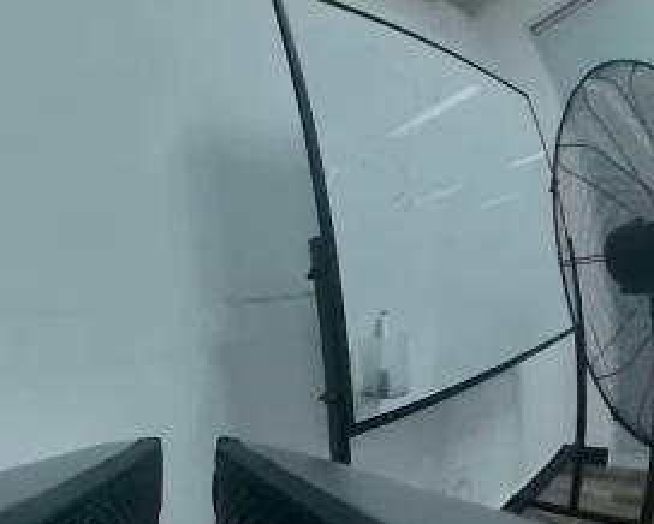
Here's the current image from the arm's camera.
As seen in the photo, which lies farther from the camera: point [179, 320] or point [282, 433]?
point [282, 433]
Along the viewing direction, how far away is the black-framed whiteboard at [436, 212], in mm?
839 mm
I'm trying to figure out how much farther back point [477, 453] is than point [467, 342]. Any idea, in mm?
526 mm
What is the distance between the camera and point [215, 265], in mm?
807 mm
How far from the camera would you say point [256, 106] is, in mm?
959 mm
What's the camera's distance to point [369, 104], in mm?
768 mm
